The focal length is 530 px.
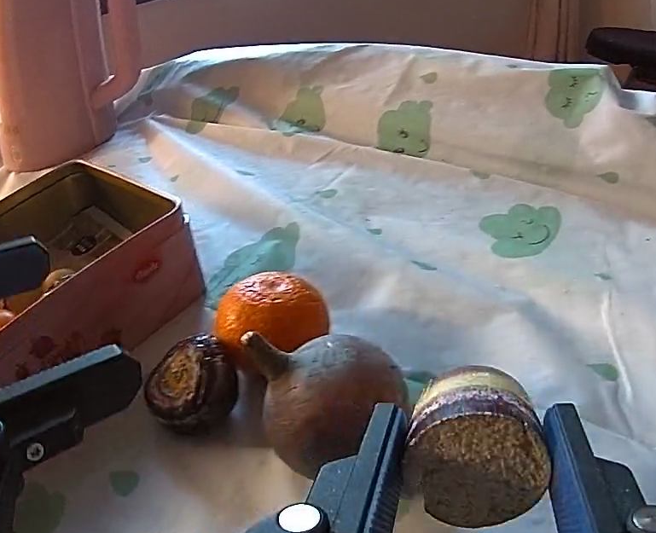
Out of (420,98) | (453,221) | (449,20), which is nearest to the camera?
(453,221)

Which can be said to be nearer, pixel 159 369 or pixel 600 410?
pixel 600 410

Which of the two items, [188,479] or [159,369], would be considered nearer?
[188,479]

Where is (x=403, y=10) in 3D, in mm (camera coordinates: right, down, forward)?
(213, -874, 1632)

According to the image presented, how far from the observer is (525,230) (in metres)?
0.28

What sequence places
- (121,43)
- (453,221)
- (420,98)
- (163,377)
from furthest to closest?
(121,43) > (420,98) > (453,221) > (163,377)

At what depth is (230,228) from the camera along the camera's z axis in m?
0.31

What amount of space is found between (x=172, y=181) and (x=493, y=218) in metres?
0.24

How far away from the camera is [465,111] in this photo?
14.02 inches

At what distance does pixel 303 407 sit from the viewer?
15.2 cm

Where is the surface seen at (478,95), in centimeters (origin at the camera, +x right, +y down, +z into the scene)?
(10.5, -12.5, 35.6)

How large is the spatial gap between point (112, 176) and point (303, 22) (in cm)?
130.9

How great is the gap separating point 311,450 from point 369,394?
25 millimetres

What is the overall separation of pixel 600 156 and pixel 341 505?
301 mm

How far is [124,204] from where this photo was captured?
30.4 centimetres

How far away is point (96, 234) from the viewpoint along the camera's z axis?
1.068 ft

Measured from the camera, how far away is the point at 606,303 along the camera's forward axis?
0.22 metres

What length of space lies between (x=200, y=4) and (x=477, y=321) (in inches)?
50.68

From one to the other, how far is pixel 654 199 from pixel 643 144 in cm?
3.8

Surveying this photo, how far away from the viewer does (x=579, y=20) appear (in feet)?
6.52

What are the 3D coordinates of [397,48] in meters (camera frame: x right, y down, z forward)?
(0.050, -0.184, 0.413)

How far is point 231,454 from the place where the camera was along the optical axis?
0.18 metres

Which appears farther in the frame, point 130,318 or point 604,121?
point 604,121
